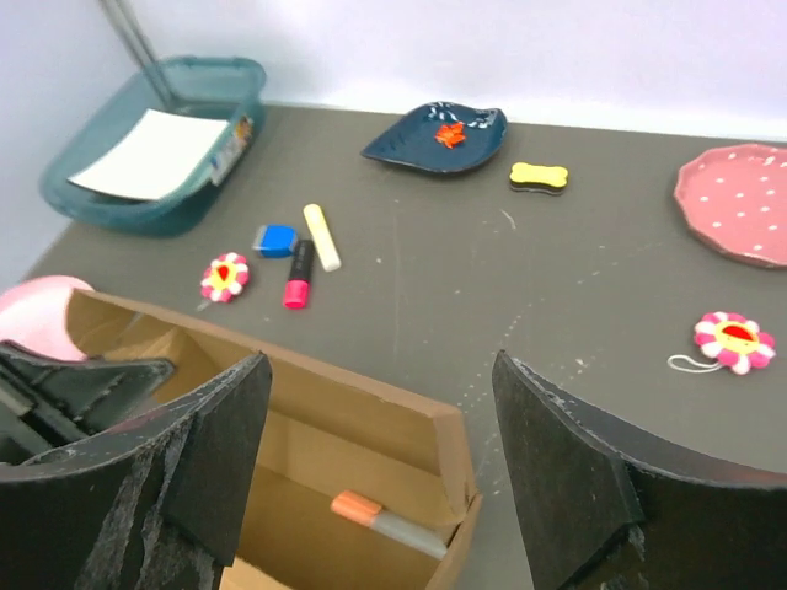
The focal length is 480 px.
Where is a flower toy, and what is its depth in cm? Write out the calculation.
Location: (225, 277)
Opposite edges: (211, 300), (239, 255)
Size in pixels = √((239 - 211)² + (300 - 255)²) = 53 px
Physical size ≈ 6.8 cm
Depth = focal length × physical size / size in pixels = 480 × 6.8 / 53 = 61.6 cm
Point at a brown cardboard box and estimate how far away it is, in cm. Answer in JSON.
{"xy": [342, 430], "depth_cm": 44.5}
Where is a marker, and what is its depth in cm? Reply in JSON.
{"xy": [296, 291], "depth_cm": 59.4}
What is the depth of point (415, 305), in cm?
57.9
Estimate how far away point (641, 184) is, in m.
0.636
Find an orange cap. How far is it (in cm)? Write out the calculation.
Location: (348, 504)
Opposite edges: (335, 498), (375, 517)
Size in pixels = √((375 - 335)² + (517 - 498)²) = 44 px
Physical size ≈ 4.1 cm
Depth = focal length × physical size / size in pixels = 480 × 4.1 / 44 = 44.7 cm
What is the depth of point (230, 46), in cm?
81.3
